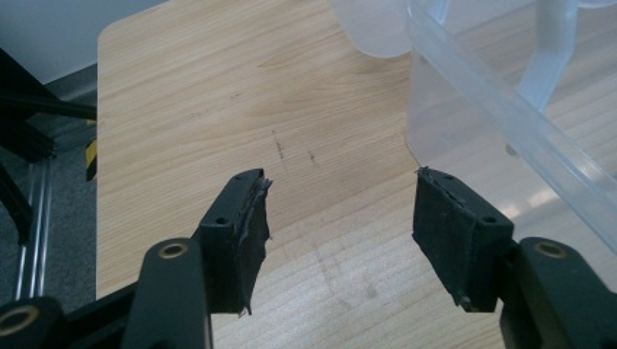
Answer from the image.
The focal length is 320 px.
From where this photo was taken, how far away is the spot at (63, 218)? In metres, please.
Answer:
1.008m
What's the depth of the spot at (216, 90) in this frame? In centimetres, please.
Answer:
28.7cm
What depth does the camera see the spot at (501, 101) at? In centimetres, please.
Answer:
10.8cm
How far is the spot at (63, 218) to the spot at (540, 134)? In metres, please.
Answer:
1.264m
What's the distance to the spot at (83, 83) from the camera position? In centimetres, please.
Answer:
129.2cm
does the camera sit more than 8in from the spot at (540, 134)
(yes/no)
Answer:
no
